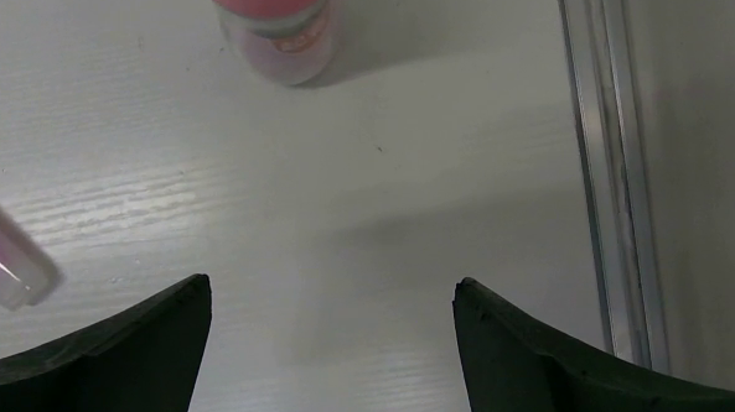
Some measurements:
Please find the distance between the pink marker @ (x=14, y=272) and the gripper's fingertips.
approx. 16.1 centimeters
